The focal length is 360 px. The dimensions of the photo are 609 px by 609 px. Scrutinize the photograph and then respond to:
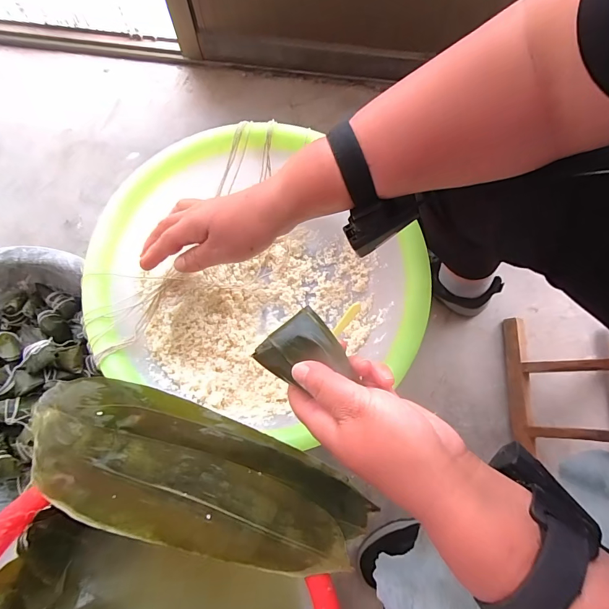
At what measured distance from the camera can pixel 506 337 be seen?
2.437ft

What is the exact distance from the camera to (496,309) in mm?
767

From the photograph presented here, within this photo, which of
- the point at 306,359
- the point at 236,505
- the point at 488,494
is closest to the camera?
the point at 488,494

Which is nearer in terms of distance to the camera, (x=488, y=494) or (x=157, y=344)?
(x=488, y=494)

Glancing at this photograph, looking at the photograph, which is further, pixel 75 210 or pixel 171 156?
pixel 75 210

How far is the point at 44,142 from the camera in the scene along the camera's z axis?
2.544 feet

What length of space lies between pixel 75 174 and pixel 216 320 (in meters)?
0.575

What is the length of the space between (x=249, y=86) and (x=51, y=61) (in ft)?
1.468

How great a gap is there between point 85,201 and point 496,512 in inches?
34.18

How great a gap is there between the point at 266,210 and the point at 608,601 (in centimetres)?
31.6

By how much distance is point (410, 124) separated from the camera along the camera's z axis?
267 millimetres

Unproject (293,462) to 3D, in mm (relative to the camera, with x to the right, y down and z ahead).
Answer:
(-10, 151, 341)

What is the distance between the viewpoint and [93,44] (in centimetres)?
81.6

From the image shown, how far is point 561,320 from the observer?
0.766 m

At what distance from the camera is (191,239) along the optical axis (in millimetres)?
324

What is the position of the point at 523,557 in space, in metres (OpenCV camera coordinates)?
(0.113, 0.130, 0.184)

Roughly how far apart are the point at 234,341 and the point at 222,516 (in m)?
0.197

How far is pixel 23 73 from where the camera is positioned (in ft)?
2.639

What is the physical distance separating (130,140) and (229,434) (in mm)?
738

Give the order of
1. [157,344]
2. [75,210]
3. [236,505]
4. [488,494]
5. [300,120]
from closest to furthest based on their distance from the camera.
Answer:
[488,494], [236,505], [157,344], [75,210], [300,120]

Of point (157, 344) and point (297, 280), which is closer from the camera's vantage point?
point (157, 344)

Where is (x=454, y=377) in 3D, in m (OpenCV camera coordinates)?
(0.309, 0.151, 0.734)

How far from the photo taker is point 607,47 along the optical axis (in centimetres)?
21.6
